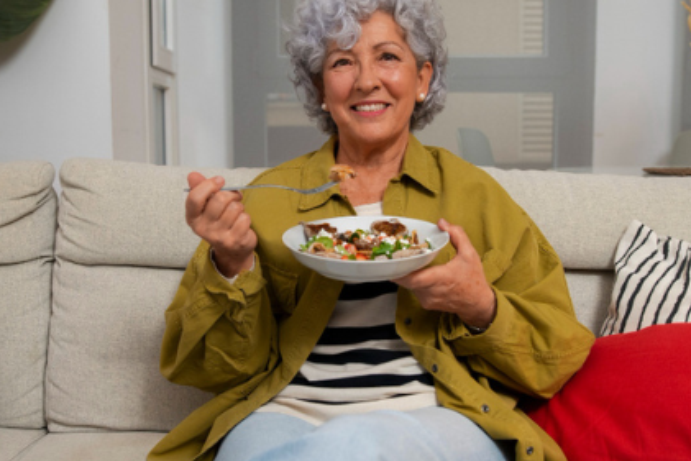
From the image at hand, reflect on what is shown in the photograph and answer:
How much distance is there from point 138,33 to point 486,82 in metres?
1.59

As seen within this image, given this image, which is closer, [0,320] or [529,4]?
[0,320]

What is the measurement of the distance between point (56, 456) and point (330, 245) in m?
0.72

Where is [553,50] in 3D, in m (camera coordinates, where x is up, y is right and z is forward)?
(0.79, 0.91, 3.73)

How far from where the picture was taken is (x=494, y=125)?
3.78 m

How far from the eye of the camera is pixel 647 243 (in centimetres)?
168

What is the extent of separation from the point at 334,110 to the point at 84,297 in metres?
0.66

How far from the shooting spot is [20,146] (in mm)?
2601

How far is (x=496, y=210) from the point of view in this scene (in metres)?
1.50

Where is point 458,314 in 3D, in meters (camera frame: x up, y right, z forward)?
(-0.13, 0.18, 1.35)

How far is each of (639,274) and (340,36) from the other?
2.37 feet

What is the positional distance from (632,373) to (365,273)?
1.83 ft

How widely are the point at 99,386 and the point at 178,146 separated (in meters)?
2.02

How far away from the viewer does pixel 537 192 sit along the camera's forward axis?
1.79 metres

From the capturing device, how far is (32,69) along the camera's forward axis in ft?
8.44

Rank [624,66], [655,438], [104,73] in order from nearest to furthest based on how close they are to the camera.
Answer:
[655,438], [104,73], [624,66]

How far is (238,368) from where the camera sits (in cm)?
142

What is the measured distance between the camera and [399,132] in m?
1.60

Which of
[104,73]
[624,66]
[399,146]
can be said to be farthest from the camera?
[624,66]

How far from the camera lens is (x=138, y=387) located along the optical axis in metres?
1.71

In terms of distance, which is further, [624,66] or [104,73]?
[624,66]

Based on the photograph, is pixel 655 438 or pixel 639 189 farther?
pixel 639 189

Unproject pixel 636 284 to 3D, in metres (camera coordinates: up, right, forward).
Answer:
(-0.10, 0.55, 1.61)
